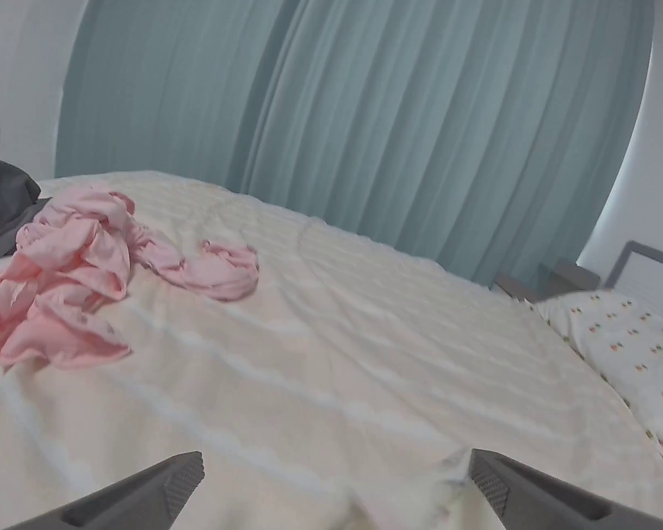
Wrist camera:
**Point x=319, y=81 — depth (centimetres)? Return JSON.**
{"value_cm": 117.3}

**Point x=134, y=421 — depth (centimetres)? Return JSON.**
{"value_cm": 14.2}

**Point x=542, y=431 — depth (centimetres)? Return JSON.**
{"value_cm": 25.7}

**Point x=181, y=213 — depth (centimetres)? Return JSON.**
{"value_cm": 59.3}

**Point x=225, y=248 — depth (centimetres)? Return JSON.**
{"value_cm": 42.0}

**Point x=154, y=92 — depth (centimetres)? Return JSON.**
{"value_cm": 129.8}

